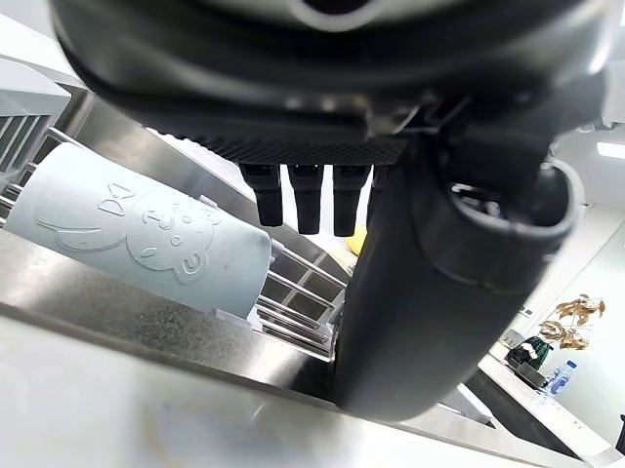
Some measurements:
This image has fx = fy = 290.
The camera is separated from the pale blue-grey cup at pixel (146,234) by 0.125 meters.
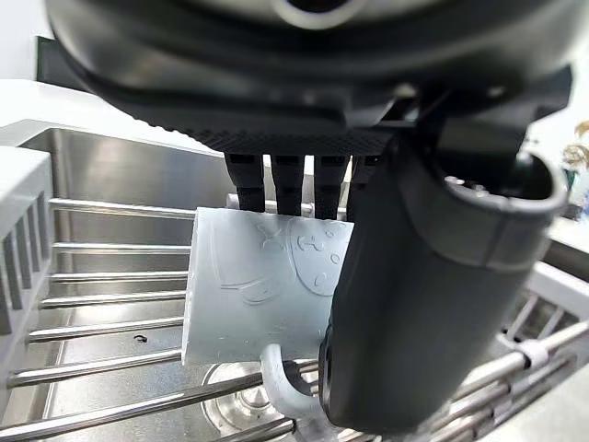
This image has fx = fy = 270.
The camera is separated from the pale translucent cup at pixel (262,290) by 0.104 meters.
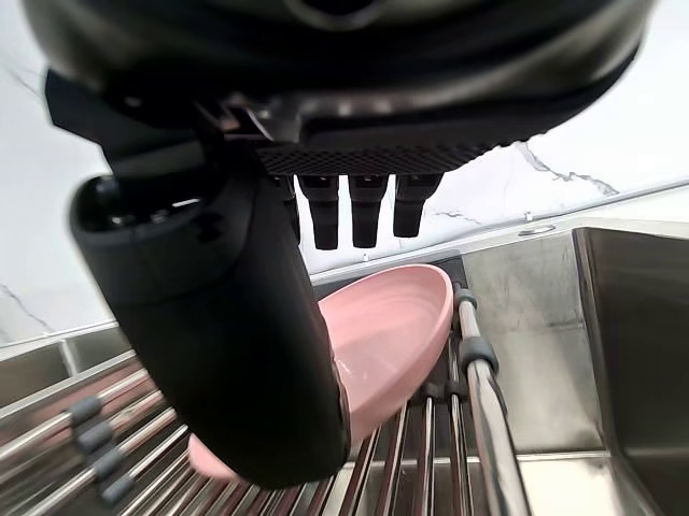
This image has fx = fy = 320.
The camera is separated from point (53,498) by 0.152 meters.
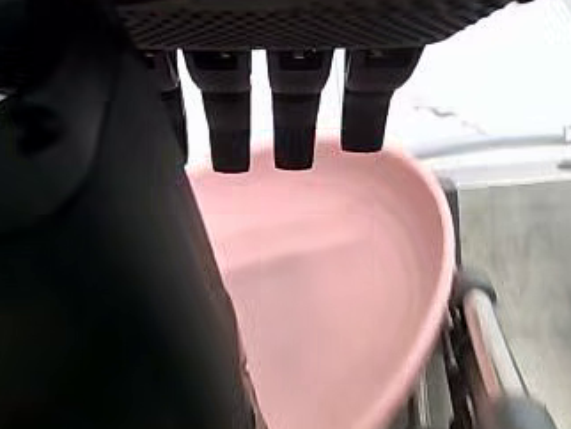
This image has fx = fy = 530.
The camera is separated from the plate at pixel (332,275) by 0.214 meters.
